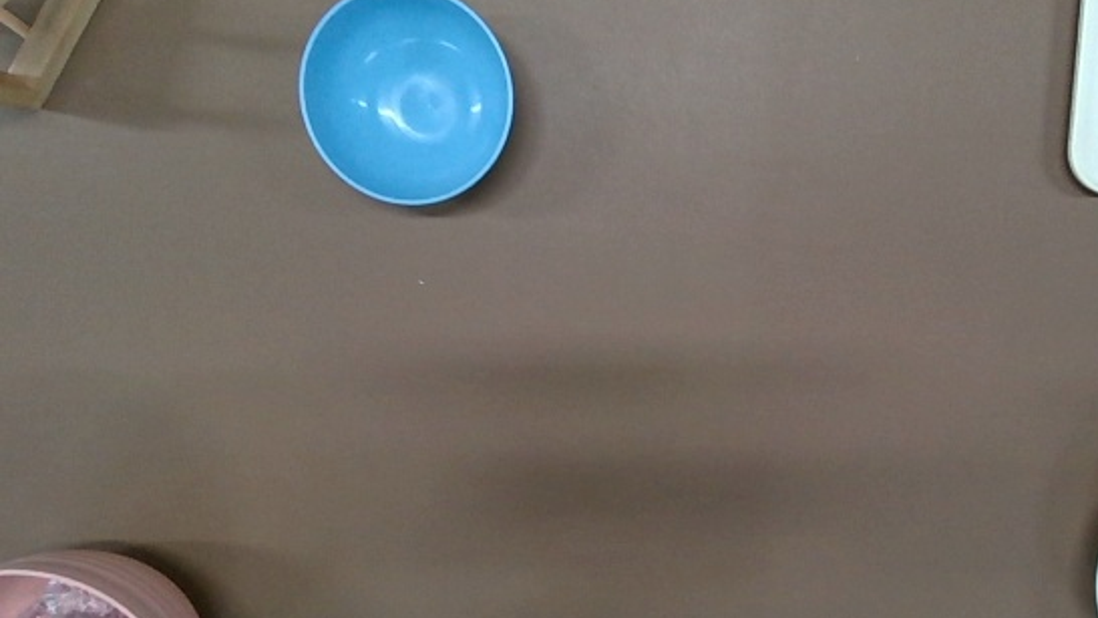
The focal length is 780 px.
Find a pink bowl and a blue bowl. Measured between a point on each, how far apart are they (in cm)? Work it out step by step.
Pink bowl: at (127, 582), depth ≈ 56.3 cm
Blue bowl: at (405, 73), depth ≈ 52.7 cm
Offset in the image plane ≈ 41.7 cm
Depth offset = 56.3 - 52.7 = 3.6 cm
Total distance = √(offset in the image plane² + depth offset²) = √(41.7² + 3.6²) = 41.9 cm
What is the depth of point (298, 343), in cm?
57.7
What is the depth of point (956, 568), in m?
0.62
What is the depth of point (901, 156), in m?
0.55
